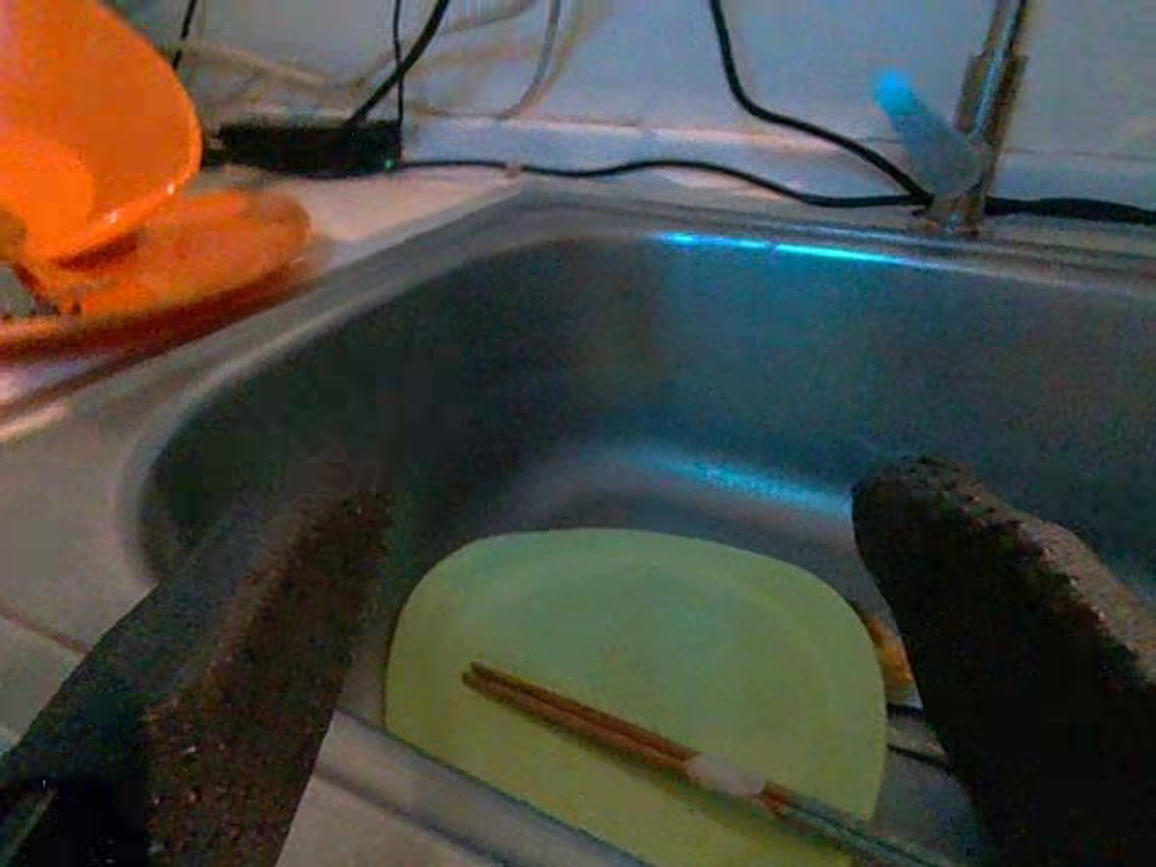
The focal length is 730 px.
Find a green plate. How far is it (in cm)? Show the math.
Pixel: (651, 669)
Endpoints: (395, 630), (885, 755)
Apparent span = sqrt((885 - 395)**2 + (755 - 630)**2) = 506 px
Physical span ~ 22.7 cm
Distance from the camera = focal length * physical span / apparent span = 730 * 22.7 / 506 = 32.7 cm
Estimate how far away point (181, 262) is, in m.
0.33
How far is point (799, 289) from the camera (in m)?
0.41
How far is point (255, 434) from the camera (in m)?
0.27
